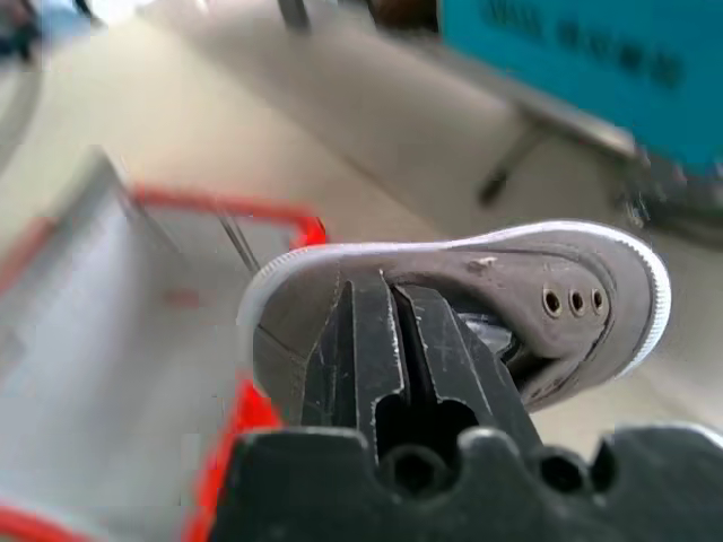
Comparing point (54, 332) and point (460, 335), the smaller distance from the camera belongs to point (460, 335).
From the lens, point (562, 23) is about 23.8 centimetres away.
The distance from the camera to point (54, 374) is 29.9 centimetres.
